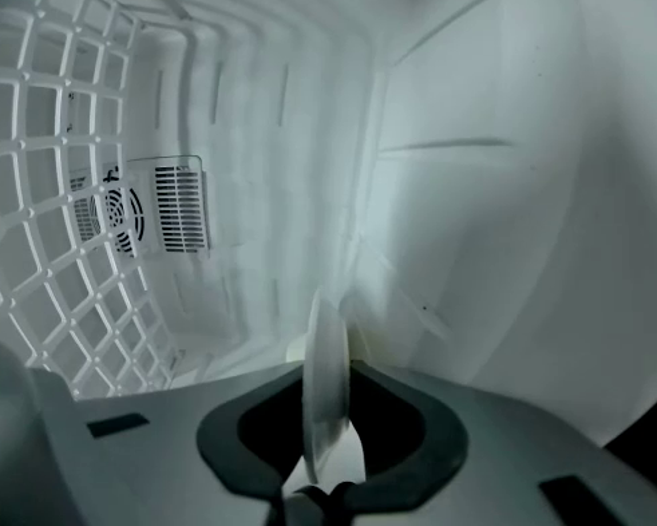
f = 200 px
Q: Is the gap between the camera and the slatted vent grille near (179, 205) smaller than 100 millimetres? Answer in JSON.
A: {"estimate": false}
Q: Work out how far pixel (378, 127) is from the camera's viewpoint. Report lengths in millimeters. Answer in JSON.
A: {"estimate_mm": 133}
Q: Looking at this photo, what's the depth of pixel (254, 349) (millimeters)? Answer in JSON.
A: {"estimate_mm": 248}
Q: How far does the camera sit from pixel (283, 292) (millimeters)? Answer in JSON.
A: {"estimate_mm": 227}
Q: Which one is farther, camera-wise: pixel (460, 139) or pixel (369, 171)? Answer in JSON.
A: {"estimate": "pixel (369, 171)"}
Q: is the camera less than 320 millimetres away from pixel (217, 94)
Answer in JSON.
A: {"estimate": true}
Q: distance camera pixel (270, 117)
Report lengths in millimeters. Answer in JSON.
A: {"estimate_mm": 148}
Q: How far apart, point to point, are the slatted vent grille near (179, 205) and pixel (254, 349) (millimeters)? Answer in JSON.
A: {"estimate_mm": 193}
